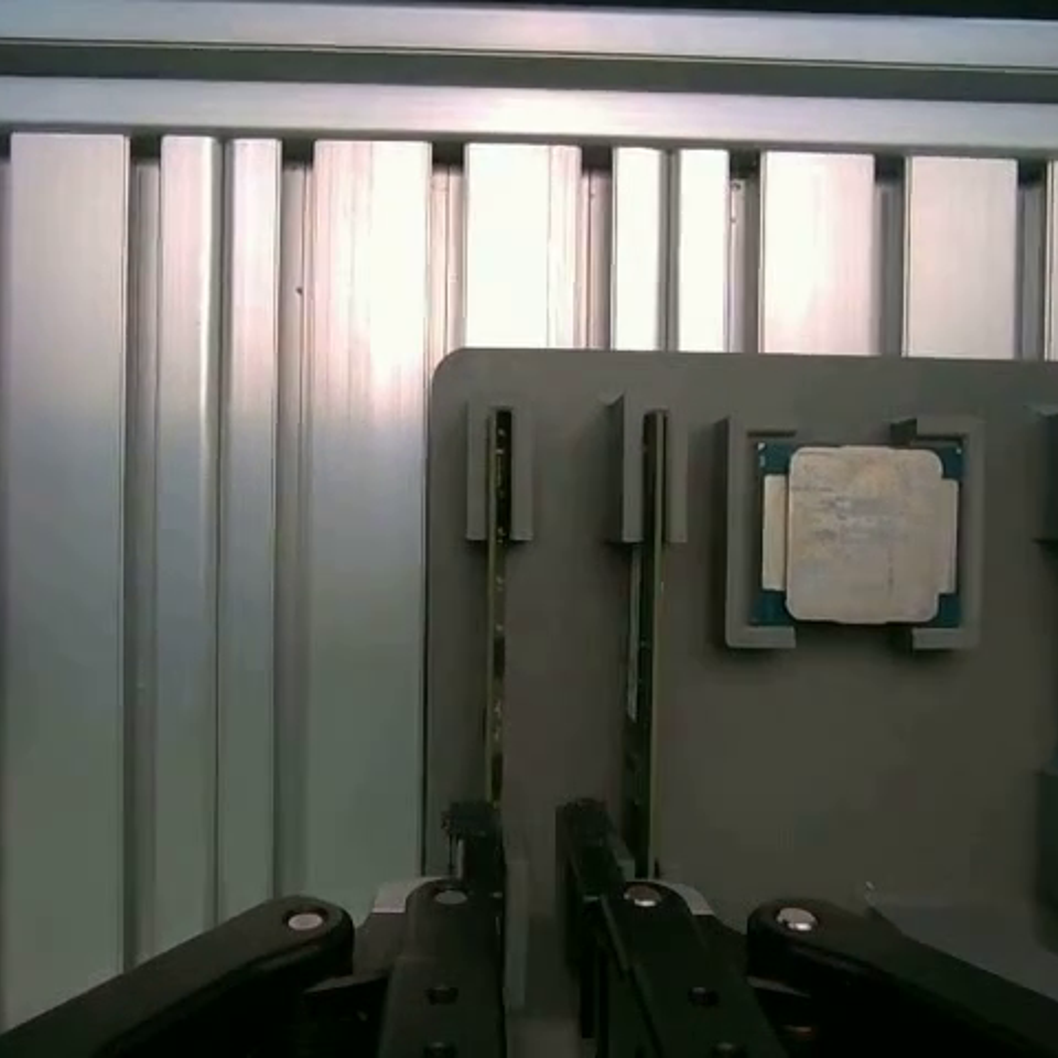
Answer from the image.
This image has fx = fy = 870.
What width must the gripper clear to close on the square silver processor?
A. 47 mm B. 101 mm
A.

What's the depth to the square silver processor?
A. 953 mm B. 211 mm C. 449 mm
B.

